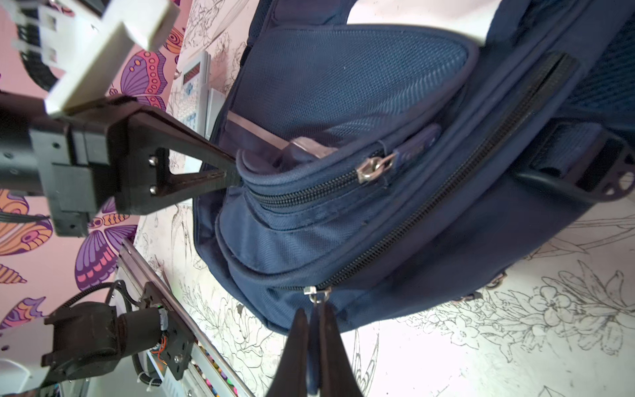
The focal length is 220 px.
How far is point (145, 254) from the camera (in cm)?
51.5
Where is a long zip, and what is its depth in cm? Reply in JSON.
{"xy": [552, 73], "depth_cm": 9.7}
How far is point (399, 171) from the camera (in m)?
0.106
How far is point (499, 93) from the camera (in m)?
0.097
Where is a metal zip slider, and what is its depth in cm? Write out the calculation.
Location: (375, 166)
Opposite edges: (357, 172), (392, 163)
Size in pixels = √((392 − 357)² + (172 − 163)²) = 36 px
True size ≈ 1.6 cm
Distance = focal length × true size ÷ size in pixels = 220 × 1.6 ÷ 36 = 9.8 cm
